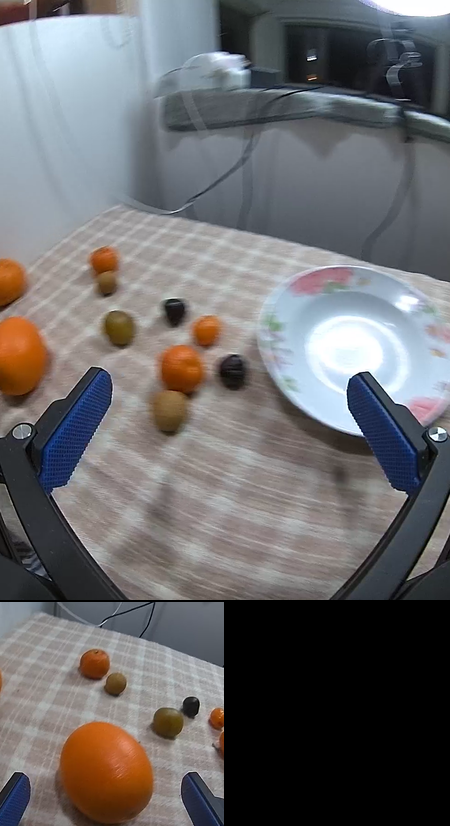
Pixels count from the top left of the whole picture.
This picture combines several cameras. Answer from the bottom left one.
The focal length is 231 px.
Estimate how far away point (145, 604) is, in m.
0.515
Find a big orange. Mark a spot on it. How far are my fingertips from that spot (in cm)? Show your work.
Where the fingertips would meet: at (105, 774), depth ≈ 13.1 cm
Big orange: at (106, 771), depth ≈ 13.6 cm
Forward = object depth - fingertip depth = 13.6 - 13.1 = 0.5 cm
Right of the fingertips ≈ 0.1 cm
Down from the fingertips ≈ 0.0 cm
Straight-line distance = √(forward² + right² + down²) = √(0.5² + 0.1² + 0.0²) = 0.5 cm
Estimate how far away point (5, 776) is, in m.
0.172
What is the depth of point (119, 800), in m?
0.133
